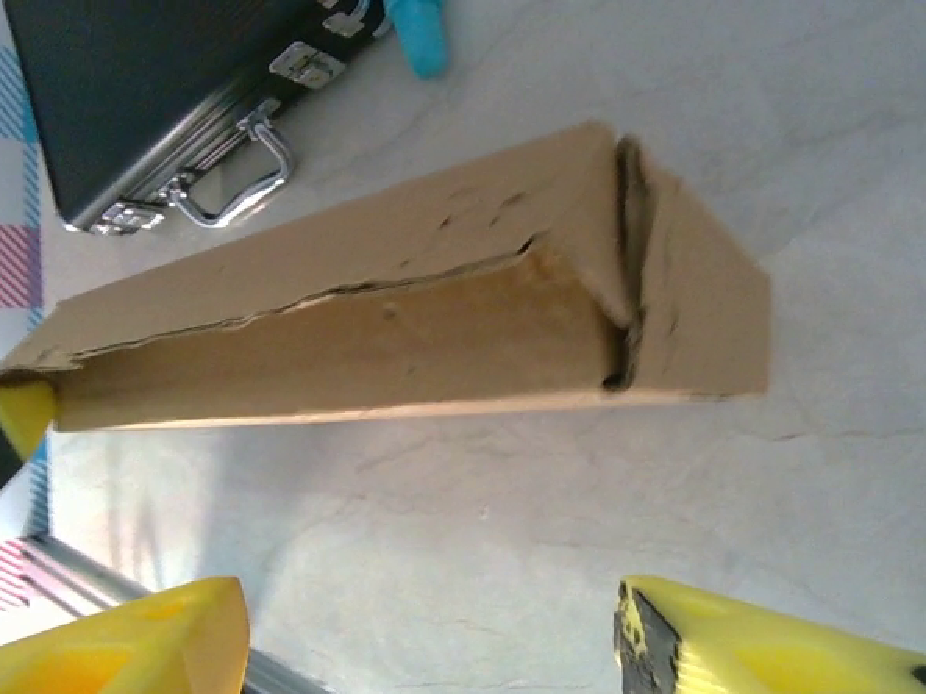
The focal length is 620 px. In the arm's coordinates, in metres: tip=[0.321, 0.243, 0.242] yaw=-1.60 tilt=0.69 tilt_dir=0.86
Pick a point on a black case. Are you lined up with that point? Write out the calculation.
Black case: pixel (147, 89)
Spot straight below the gripper: (692, 429)
Error right in the picture ≈ -0.306 m
Error up in the picture ≈ 0.204 m
Picture right, in the arm's axes = (cos(yaw), sin(yaw)) = (cos(-1.60), sin(-1.60)) = (-0.029, -1.000)
Picture up, in the arm's axes = (-sin(yaw), cos(yaw)) = (1.000, -0.029)
Move = error right · picture right + error up · picture up = -0.306 · (-0.029, -1.000) + 0.204 · (1.000, -0.029) = (0.213, 0.300) m
Target = tip + move = (0.321, 0.243) + (0.213, 0.300) = (0.534, 0.543) m
Distance to move = √(0.213² + 0.300²) = 0.368 m
Lined up (within 0.02 m)? 0.368 ≥ 0.02, so no
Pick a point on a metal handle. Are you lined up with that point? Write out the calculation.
Metal handle: pixel (255, 196)
Spot straight below the gripper: (692, 429)
Error right in the picture ≈ -0.277 m
Error up in the picture ≈ 0.146 m
Picture right, in the arm's axes = (cos(yaw), sin(yaw)) = (cos(-1.60), sin(-1.60)) = (-0.029, -1.000)
Picture up, in the arm's axes = (-sin(yaw), cos(yaw)) = (1.000, -0.029)
Move = error right · picture right + error up · picture up = -0.277 · (-0.029, -1.000) + 0.146 · (1.000, -0.029) = (0.154, 0.273) m
Target = tip + move = (0.321, 0.243) + (0.154, 0.273) = (0.475, 0.516) m
Distance to move = √(0.154² + 0.273²) = 0.313 m
Lined up (within 0.02 m)? 0.313 ≥ 0.02, so no
